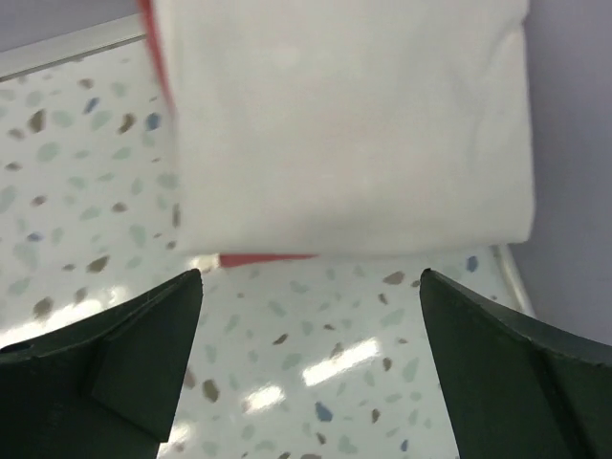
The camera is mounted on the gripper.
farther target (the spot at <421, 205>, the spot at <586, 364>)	The spot at <421, 205>.
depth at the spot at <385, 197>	10 inches.
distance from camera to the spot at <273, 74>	10 inches.
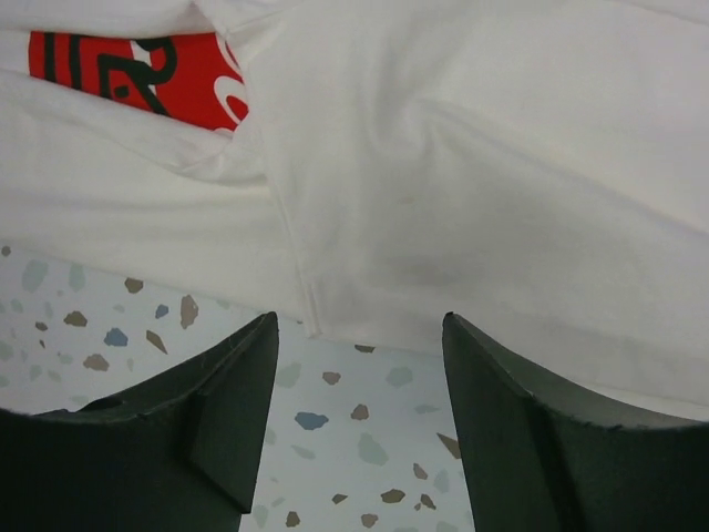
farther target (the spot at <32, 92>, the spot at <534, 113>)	The spot at <32, 92>.
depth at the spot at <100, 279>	10 inches.
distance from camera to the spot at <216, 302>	10 inches.
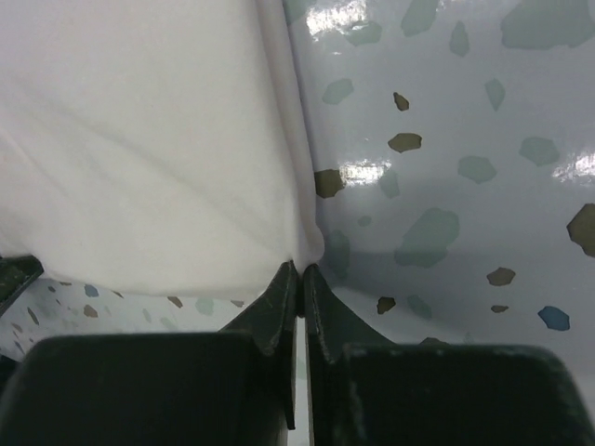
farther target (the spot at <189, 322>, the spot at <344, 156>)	The spot at <189, 322>.
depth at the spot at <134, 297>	9 inches.
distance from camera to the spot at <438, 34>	4 inches.
